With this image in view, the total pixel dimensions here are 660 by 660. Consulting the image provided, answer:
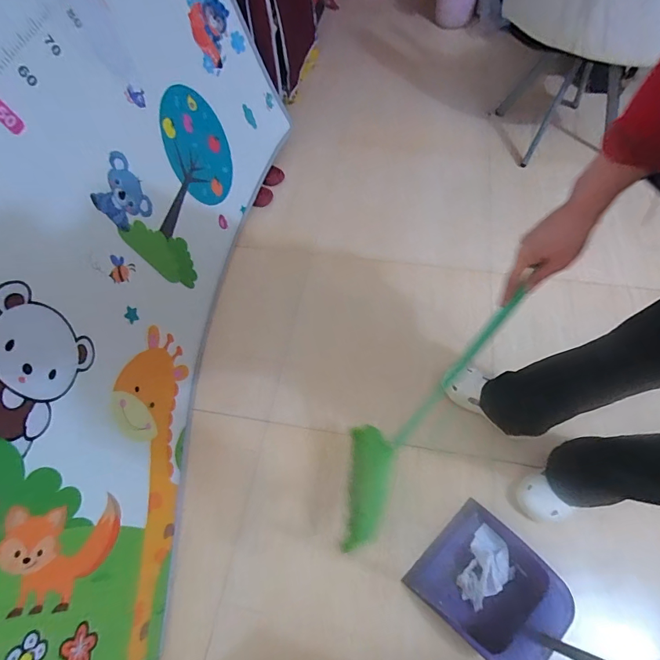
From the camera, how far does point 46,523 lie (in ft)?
2.179

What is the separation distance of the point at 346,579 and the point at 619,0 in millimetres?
1748

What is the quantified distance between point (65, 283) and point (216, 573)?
2.346ft

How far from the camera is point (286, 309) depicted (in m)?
1.302

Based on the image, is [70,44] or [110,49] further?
[110,49]

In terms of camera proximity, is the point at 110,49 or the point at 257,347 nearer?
the point at 110,49

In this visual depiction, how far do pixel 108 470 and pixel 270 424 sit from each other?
0.400m

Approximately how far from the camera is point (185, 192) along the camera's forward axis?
3.839 ft

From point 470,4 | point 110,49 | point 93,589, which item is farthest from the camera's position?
point 470,4

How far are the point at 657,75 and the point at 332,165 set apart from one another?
4.734 feet

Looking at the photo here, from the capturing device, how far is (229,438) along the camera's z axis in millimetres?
1049

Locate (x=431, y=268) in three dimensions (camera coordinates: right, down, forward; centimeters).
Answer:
(34.9, -21.3, 133.6)

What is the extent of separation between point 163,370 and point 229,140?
2.775ft

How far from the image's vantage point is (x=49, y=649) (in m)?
0.628

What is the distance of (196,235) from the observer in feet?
3.944

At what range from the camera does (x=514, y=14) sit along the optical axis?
48.85 inches

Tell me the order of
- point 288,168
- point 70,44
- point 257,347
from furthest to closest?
point 288,168 > point 257,347 > point 70,44

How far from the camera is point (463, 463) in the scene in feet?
3.190

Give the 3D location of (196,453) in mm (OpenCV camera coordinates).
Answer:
(-355, 329, 1034)

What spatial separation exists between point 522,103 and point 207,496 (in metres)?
1.899

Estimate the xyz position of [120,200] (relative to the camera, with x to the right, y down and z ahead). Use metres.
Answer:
(-0.501, -0.310, 0.925)

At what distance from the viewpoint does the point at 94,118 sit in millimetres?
898

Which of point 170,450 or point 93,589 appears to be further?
point 170,450
